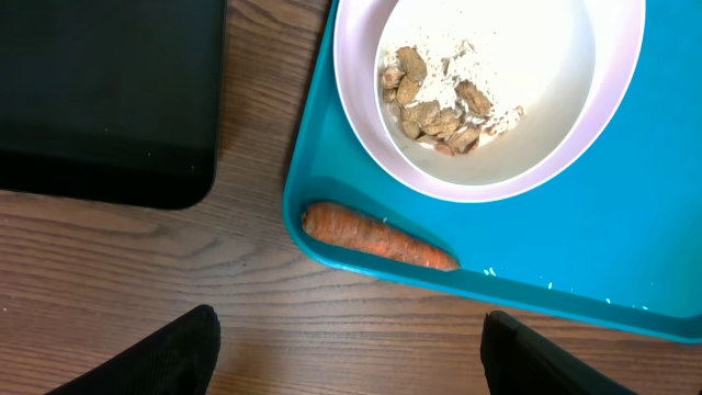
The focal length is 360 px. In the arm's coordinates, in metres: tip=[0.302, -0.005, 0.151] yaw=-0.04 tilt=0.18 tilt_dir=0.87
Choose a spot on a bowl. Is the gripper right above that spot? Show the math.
Bowl: at (588, 58)
Going straight down, the gripper lands at: (325, 176)
Gap right in the picture ≈ 0.143 m
Gap up in the picture ≈ 0.076 m
Picture right, in the arm's axes = (cos(yaw), sin(yaw)) = (cos(-0.04), sin(-0.04)) = (0.999, -0.040)
Picture up, in the arm's axes = (-sin(yaw), cos(yaw)) = (0.040, 0.999)
Move = gap right × picture right + gap up × picture up = 0.143 × (0.999, -0.040) + 0.076 × (0.040, 0.999) = (0.146, 0.070) m
New position = tip + move = (0.302, -0.005) + (0.146, 0.070) = (0.448, 0.065) m
Distance to move = √(0.146² + 0.070²) = 0.162 m
Lined up (within 0.02 m)? 0.162 ≥ 0.02, so no
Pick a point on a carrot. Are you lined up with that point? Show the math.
Carrot: at (340, 226)
Going straight down, the gripper lands at: (325, 176)
Gap right in the picture ≈ 0.008 m
Gap up in the picture ≈ -0.027 m
Picture right, in the arm's axes = (cos(yaw), sin(yaw)) = (cos(-0.04), sin(-0.04)) = (0.999, -0.040)
Picture up, in the arm's axes = (-sin(yaw), cos(yaw)) = (0.040, 0.999)
Move = gap right × picture right + gap up × picture up = 0.008 × (0.999, -0.040) + (-0.027) × (0.040, 0.999) = (0.007, -0.027) m
New position = tip + move = (0.302, -0.005) + (0.007, -0.027) = (0.309, -0.032) m
Distance to move = √(0.007² + (-0.027)²) = 0.028 m
Lined up (within 0.02 m)? 0.028 ≥ 0.02, so no
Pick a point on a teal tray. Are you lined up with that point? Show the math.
Teal tray: at (588, 245)
Going straight down, the gripper lands at: (325, 176)
Gap right in the picture ≈ 0.211 m
Gap up in the picture ≈ -0.062 m
Picture right, in the arm's axes = (cos(yaw), sin(yaw)) = (cos(-0.04), sin(-0.04)) = (0.999, -0.040)
Picture up, in the arm's axes = (-sin(yaw), cos(yaw)) = (0.040, 0.999)
Move = gap right × picture right + gap up × picture up = 0.211 × (0.999, -0.040) + (-0.062) × (0.040, 0.999) = (0.208, -0.070) m
New position = tip + move = (0.302, -0.005) + (0.208, -0.070) = (0.510, -0.075) m
Distance to move = √(0.208² + (-0.070)²) = 0.219 m
Lined up (within 0.02 m)? 0.219 ≥ 0.02, so no
